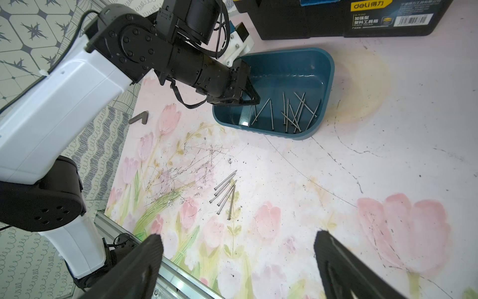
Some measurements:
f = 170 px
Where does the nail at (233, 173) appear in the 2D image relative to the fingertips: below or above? The nail at (233, 173) appears above the fingertips in the 2D image.
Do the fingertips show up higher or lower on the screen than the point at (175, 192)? In the photo, the fingertips appear lower than the point at (175, 192).
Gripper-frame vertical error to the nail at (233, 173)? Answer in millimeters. You'd move 151 mm down.
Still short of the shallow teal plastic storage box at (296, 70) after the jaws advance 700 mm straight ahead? No.
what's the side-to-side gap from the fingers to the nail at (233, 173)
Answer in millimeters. My estimate is 11 mm to the left.
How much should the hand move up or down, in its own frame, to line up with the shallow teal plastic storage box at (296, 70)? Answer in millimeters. Move 63 mm up.
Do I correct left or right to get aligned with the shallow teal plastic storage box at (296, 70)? Hmm, right.
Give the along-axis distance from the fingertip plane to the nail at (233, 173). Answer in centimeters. Roughly 27.6 cm ahead of the tips.
